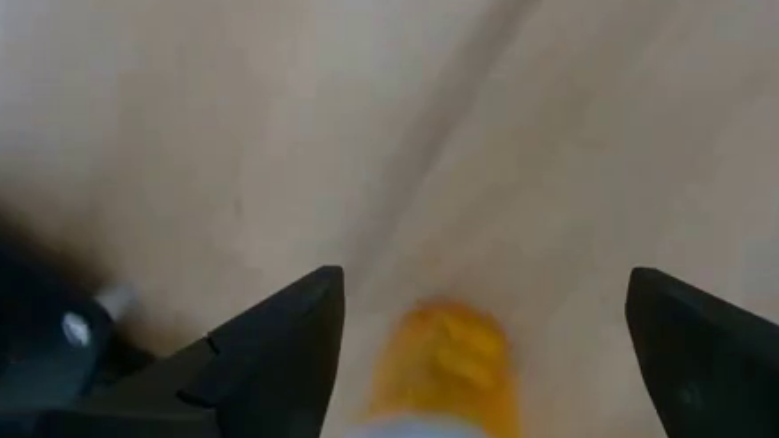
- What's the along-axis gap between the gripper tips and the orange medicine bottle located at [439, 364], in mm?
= 20
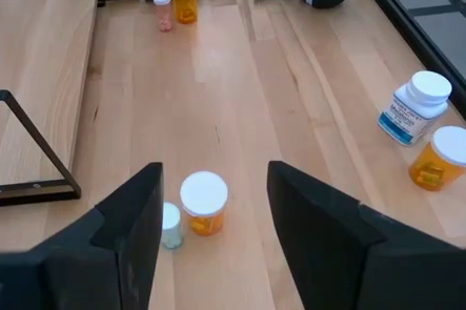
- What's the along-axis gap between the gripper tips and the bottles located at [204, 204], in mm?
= 173
